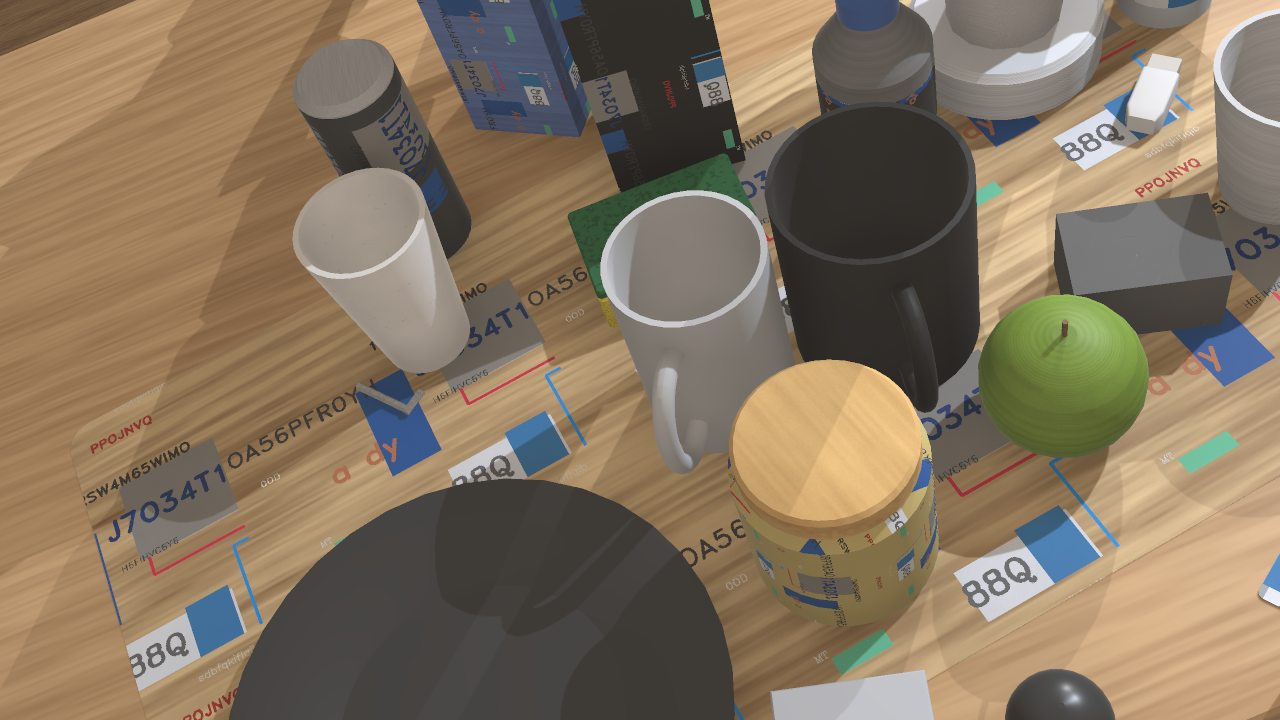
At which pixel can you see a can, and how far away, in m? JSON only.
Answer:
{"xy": [378, 127], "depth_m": 0.703}

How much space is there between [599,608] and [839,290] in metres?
0.183

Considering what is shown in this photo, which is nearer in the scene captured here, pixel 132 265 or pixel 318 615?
pixel 318 615

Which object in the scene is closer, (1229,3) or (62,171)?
(1229,3)

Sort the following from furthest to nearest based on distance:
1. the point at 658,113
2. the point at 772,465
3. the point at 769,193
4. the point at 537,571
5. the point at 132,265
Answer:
the point at 132,265 → the point at 658,113 → the point at 537,571 → the point at 769,193 → the point at 772,465

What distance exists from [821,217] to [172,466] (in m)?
0.369

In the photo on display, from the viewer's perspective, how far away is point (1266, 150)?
2.119ft

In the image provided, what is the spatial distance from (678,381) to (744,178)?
185mm

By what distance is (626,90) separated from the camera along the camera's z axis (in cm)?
73.1

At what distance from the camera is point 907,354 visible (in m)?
0.655

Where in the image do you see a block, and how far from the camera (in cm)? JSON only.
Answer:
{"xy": [1147, 261], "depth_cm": 65.4}

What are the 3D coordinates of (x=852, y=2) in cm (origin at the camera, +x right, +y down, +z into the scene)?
(10.0, -16.8, 66.8)

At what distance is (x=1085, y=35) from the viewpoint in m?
0.741

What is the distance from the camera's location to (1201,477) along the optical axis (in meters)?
0.634

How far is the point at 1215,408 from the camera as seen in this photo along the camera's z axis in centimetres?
65.0

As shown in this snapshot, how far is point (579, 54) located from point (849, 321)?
19.6 cm

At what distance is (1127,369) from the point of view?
1.990 feet

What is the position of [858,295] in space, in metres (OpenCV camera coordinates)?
(0.095, -0.028, 0.617)

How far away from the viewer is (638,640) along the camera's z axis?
0.640m
